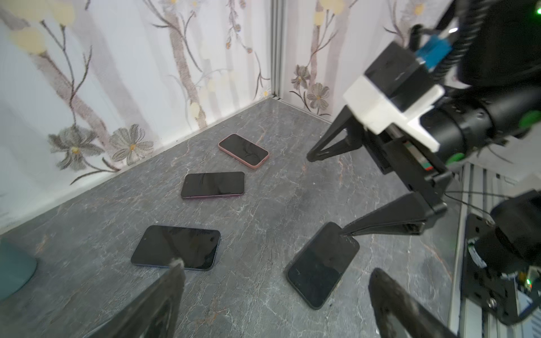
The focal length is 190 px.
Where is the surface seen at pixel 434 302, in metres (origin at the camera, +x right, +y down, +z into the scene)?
(0.265, 0.214, 0.317)

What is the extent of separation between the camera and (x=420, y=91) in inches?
4.82

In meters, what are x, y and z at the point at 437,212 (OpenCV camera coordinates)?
(0.121, 0.032, 0.143)

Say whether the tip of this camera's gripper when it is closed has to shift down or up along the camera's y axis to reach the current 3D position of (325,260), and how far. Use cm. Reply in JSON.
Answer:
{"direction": "down", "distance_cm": 11.1}

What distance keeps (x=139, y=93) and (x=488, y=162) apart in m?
0.982

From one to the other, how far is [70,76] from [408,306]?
60.8 cm

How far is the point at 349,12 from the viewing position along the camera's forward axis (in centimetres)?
57.5

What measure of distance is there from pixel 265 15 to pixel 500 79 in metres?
0.746

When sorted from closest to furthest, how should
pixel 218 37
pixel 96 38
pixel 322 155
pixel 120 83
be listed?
pixel 322 155, pixel 96 38, pixel 120 83, pixel 218 37

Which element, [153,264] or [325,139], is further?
[153,264]

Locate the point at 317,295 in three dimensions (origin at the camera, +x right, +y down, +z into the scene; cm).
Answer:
(6.7, 19.7, 31.0)

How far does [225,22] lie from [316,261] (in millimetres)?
677

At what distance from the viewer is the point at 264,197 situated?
1.483 feet

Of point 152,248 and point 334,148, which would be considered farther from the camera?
point 152,248

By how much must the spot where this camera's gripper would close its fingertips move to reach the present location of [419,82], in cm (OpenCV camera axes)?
(9.0, -10.0, 2.4)

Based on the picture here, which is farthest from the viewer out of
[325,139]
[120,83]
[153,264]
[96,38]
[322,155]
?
[120,83]

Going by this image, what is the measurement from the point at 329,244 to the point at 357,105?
0.989 ft

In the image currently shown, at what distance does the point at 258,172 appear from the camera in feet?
1.667

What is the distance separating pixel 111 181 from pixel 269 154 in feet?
1.334

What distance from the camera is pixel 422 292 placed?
12.87 inches

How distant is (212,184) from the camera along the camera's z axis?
462mm

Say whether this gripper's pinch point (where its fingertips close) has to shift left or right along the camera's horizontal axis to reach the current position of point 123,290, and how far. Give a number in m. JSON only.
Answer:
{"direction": "left", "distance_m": 0.251}

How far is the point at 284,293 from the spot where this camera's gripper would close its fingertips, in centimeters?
27.0

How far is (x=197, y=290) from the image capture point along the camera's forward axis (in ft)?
1.035

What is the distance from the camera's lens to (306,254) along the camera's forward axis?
1.161 feet

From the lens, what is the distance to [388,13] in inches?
20.55

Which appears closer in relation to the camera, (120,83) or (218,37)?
(120,83)
